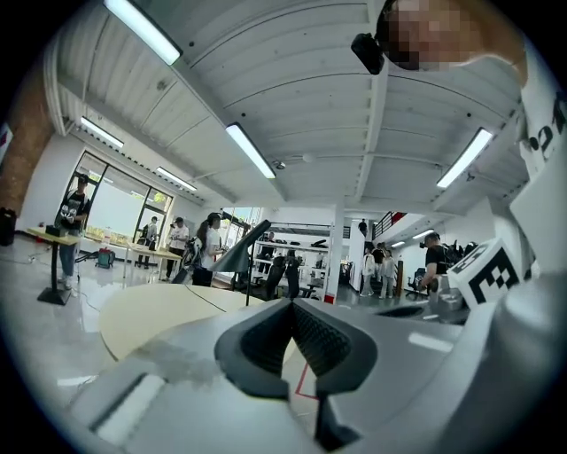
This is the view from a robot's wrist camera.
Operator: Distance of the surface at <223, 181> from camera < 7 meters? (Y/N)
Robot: Y
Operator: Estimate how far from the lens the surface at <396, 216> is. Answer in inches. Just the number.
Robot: 155.1
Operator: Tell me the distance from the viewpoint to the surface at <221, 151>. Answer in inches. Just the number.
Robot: 73.2
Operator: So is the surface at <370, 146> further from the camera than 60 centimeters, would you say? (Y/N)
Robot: Y
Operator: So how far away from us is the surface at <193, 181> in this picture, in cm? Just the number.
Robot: 266.6
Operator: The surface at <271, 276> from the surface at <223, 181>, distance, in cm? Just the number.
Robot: 233.3
